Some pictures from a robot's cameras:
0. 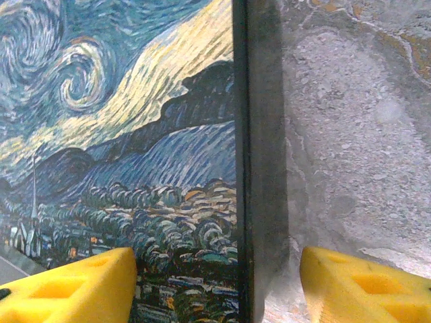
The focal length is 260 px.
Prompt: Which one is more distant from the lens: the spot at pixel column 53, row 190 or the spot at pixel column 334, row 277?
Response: The spot at pixel column 53, row 190

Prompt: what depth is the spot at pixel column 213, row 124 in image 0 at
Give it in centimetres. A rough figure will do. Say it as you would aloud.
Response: Nine centimetres

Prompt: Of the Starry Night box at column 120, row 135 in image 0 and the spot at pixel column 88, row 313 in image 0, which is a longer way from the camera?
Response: The Starry Night box at column 120, row 135 in image 0

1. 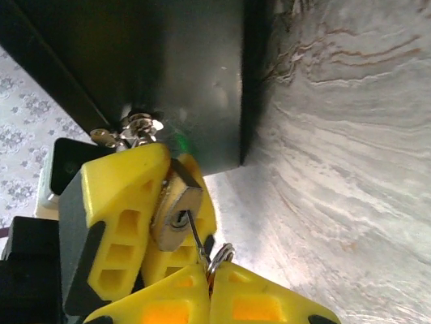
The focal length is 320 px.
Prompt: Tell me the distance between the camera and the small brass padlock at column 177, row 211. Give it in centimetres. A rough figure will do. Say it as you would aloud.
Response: Twelve centimetres

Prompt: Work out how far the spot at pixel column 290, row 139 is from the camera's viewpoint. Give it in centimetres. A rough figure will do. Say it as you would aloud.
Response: Eighteen centimetres

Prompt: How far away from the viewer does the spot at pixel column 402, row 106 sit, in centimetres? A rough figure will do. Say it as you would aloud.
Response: Ten centimetres

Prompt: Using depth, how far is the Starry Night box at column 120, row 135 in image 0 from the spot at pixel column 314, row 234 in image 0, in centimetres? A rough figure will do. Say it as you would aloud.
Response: Twelve centimetres

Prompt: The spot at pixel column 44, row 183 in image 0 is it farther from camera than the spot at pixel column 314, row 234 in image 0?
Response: No

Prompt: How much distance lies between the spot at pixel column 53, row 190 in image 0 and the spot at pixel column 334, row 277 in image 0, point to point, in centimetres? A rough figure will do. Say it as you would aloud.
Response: Twelve centimetres

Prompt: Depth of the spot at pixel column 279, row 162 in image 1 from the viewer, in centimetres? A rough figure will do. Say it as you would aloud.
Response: Twenty centimetres

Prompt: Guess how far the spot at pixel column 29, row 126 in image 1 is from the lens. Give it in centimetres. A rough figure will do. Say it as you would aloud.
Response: Sixty-six centimetres

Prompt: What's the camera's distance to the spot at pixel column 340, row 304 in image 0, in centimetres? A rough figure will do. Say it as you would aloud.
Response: Seven centimetres

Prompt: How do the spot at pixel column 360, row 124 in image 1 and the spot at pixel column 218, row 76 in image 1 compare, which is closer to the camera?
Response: The spot at pixel column 360, row 124 in image 1

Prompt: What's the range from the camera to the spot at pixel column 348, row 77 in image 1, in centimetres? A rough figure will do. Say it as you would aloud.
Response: Twelve centimetres

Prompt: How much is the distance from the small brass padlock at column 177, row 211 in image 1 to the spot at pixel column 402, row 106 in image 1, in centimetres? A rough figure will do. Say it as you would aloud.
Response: Eight centimetres

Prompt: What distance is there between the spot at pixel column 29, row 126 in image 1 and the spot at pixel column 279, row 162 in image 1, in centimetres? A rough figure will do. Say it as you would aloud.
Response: Sixty-four centimetres

